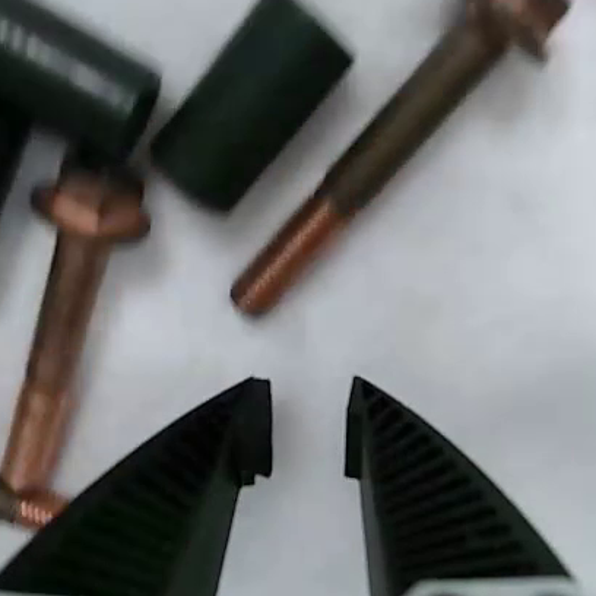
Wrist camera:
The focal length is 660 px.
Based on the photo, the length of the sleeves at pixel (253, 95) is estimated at 1.5 inches.
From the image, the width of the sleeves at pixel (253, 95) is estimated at 0.7 inches.
